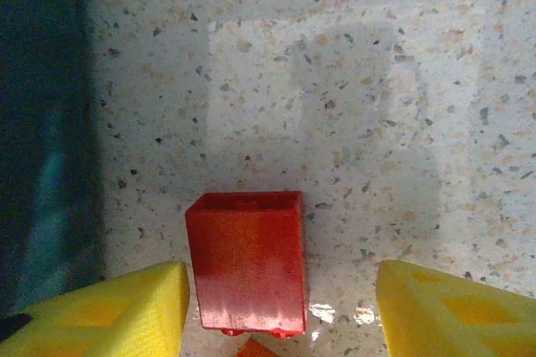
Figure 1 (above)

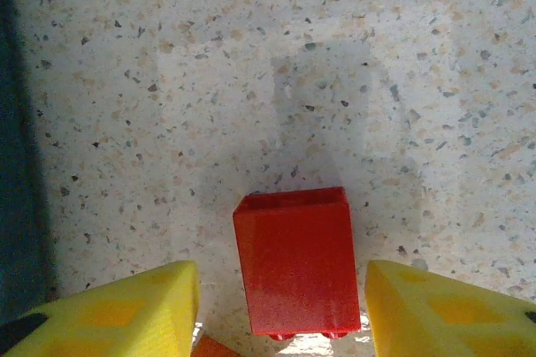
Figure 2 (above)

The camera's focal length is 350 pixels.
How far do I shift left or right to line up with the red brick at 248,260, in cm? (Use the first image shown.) Measured sideways from the fingers, the position of the red brick at 248,260 is 0.9 centimetres left.
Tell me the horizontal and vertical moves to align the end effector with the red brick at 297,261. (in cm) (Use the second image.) To point right at the red brick at 297,261, I need to shift 0.4 centimetres right and 0.4 centimetres up.
